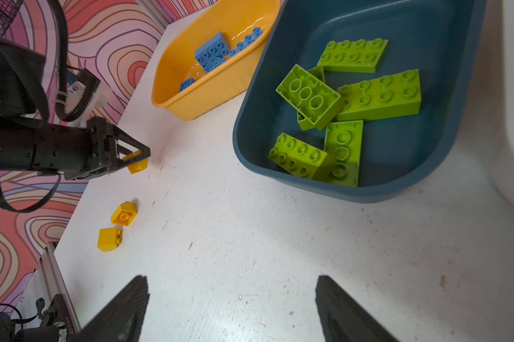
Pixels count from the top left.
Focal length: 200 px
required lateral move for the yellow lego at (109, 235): left
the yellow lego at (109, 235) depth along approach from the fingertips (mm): 226
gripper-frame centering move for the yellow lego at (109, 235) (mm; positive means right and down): (-214, 180)
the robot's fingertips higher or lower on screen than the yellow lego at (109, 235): lower
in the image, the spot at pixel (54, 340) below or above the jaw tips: below
